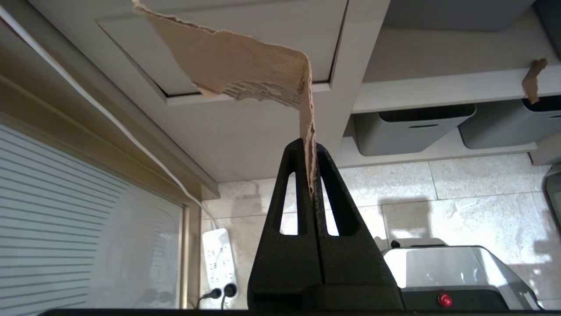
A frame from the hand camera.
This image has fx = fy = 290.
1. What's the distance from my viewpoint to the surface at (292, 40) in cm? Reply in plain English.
Close to 40 cm.
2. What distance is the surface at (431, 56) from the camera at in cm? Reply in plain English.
Close to 67 cm.
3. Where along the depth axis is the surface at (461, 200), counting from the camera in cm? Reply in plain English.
It's roughly 100 cm from the lens.
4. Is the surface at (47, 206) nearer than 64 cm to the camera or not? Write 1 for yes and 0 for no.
1
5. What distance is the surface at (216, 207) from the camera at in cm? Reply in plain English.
The surface at (216, 207) sits about 105 cm away.
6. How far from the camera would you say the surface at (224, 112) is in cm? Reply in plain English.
Roughly 56 cm from the viewpoint.
